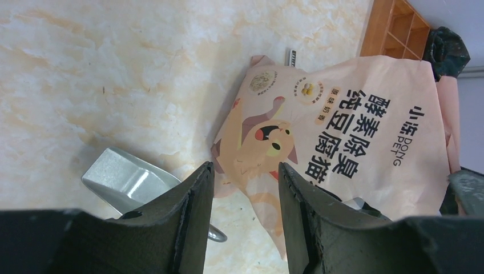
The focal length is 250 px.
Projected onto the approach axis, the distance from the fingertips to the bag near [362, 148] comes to 75 mm.
